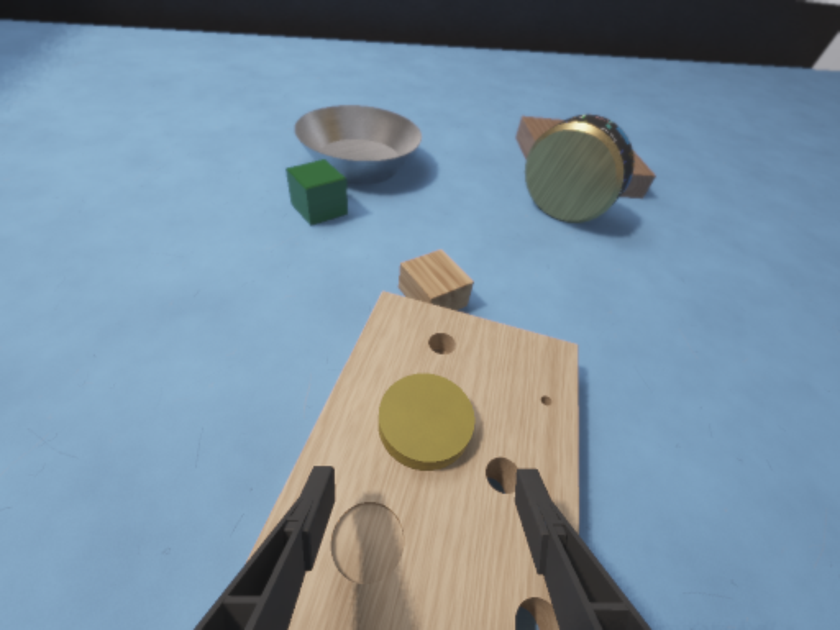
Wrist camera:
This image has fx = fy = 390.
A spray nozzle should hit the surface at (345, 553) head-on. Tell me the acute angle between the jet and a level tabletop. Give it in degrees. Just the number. 90
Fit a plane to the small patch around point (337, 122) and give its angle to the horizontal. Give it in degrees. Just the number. 58
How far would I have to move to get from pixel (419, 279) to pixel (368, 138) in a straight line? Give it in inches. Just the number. 9.4
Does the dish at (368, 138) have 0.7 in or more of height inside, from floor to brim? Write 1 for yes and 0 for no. 1
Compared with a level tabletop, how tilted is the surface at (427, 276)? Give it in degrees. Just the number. 1
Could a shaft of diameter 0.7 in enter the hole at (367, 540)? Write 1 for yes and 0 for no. 1
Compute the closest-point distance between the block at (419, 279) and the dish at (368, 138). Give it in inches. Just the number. 4.4
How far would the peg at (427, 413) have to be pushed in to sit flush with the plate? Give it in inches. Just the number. 0.4
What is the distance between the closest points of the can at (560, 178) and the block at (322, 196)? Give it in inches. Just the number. 6.3
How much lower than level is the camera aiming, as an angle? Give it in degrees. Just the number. 48
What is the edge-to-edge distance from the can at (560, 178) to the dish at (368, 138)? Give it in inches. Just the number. 3.9
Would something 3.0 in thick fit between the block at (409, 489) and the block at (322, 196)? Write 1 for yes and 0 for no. 1
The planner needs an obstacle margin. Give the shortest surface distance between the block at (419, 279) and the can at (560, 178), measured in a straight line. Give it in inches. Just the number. 5.4
